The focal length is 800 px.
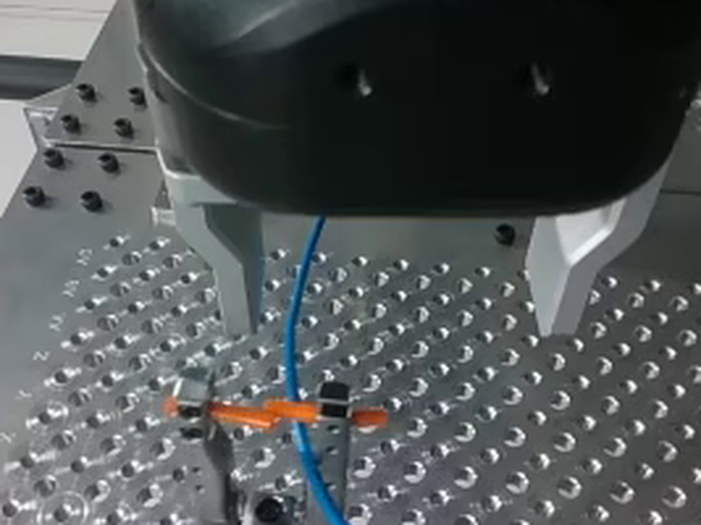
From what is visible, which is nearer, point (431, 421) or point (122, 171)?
point (431, 421)

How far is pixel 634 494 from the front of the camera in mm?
308

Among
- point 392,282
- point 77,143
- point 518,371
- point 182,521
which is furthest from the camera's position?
point 77,143

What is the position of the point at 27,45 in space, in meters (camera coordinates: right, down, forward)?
(-0.693, -0.465, 1.718)

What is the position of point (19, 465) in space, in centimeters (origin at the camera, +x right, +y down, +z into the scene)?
(-12.9, 7.9, 30.9)

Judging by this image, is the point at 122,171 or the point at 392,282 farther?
the point at 122,171

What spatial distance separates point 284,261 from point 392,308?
0.059 meters

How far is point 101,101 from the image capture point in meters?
0.467

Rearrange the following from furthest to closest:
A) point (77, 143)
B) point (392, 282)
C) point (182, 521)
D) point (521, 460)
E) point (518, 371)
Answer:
point (77, 143) → point (392, 282) → point (518, 371) → point (521, 460) → point (182, 521)

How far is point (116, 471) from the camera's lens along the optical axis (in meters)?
0.308

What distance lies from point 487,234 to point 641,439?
4.94 inches

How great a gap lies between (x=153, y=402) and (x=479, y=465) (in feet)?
0.444

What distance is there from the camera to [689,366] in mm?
351

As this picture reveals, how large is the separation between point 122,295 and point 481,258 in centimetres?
17.4

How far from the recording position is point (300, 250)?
39.1 cm

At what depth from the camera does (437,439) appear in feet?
1.056

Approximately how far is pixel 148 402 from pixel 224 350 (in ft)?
0.130

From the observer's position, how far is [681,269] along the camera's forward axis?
0.390m

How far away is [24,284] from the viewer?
37.1 centimetres

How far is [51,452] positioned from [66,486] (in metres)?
0.017

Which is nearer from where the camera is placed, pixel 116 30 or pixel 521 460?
pixel 521 460

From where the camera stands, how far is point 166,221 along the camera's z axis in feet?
1.319

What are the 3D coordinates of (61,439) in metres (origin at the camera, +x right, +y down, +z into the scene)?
(-0.115, 0.071, 0.318)
